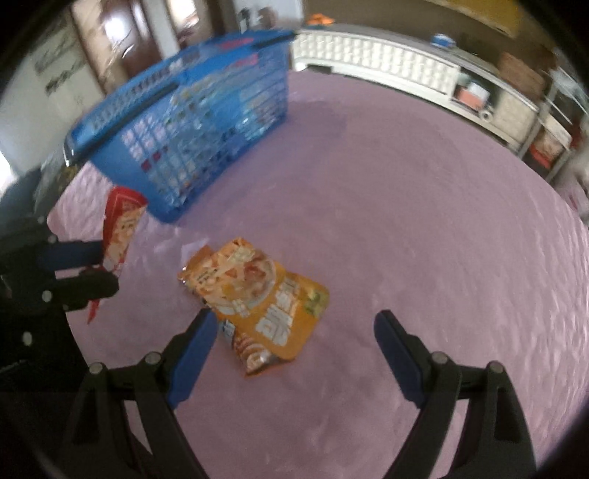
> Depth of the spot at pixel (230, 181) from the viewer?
The camera is 218 millimeters from the spot at pixel (230, 181).
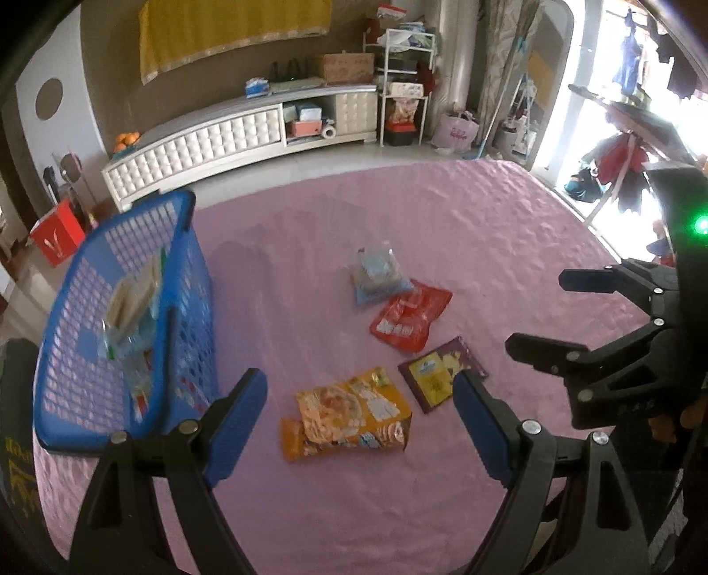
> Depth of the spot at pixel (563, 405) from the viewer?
The camera is 218 millimeters from the spot at pixel (563, 405).
